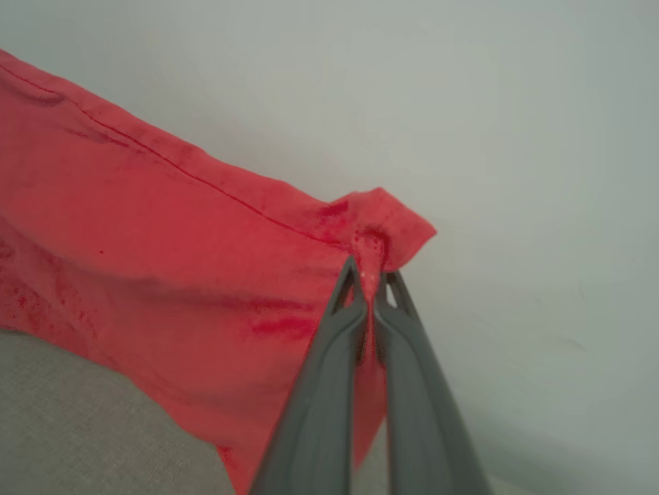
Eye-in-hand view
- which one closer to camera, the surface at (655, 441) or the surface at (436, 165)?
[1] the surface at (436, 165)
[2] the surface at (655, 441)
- 1
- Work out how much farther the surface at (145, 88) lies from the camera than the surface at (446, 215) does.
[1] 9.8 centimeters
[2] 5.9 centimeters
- 2
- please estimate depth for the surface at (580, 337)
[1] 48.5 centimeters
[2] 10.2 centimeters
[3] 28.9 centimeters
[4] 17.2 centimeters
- 3
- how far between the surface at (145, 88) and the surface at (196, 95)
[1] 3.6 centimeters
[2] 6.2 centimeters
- 2
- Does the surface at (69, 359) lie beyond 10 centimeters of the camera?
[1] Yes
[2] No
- 1
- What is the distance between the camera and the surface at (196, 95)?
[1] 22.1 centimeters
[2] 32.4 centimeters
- 2
